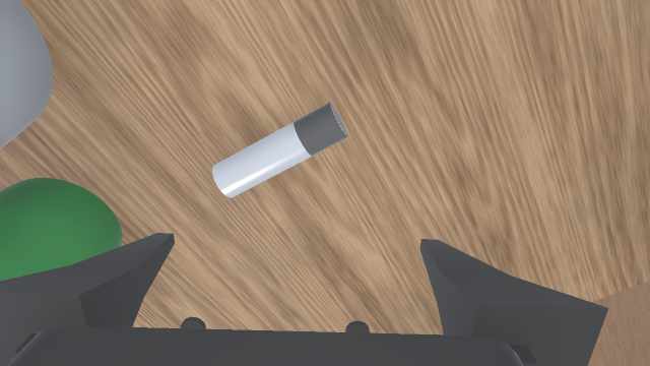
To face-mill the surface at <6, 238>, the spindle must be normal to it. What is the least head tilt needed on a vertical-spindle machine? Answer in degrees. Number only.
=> 84
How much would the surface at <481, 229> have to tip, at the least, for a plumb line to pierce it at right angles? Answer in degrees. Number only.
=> 0
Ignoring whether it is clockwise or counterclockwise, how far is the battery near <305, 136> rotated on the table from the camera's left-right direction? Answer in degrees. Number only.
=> 29
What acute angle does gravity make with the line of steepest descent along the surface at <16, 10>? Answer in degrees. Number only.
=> 5
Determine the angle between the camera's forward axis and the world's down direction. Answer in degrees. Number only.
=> 30
